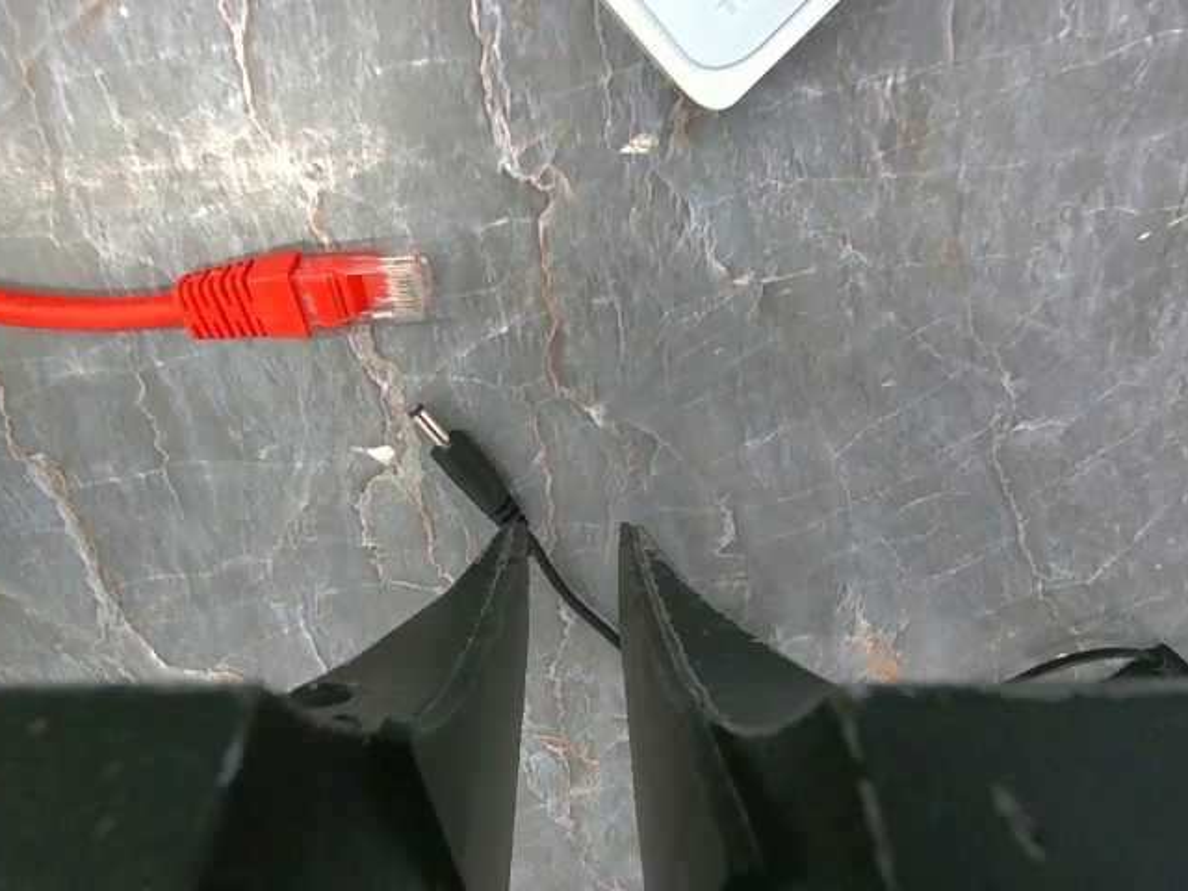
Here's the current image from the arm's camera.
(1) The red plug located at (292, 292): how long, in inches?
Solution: 1.7
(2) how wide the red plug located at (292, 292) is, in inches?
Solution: 0.6
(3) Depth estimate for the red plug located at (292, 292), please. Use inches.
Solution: 5.4
